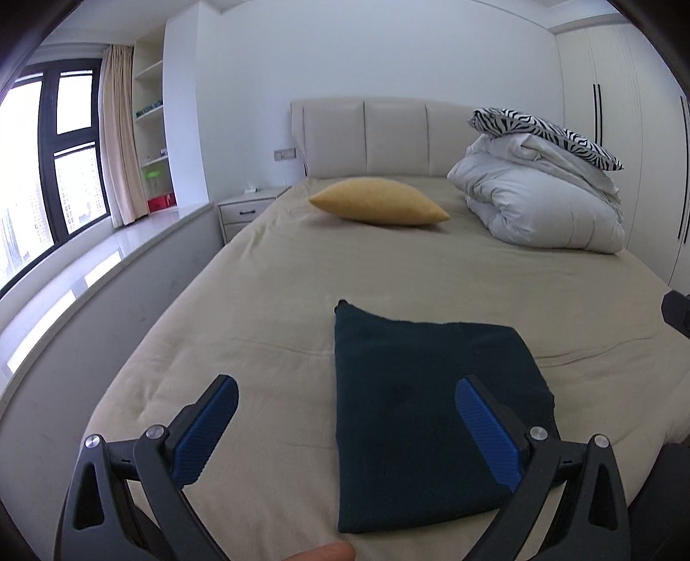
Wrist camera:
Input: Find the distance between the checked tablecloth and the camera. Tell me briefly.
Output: I don't see a checked tablecloth.
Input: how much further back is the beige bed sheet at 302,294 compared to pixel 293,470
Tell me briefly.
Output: About 25.4 cm further away.
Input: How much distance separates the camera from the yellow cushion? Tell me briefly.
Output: Somewhere near 71.9 cm.
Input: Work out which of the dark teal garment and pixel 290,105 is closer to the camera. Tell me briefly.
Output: The nearer one is the dark teal garment.
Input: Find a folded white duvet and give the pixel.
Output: 539,203
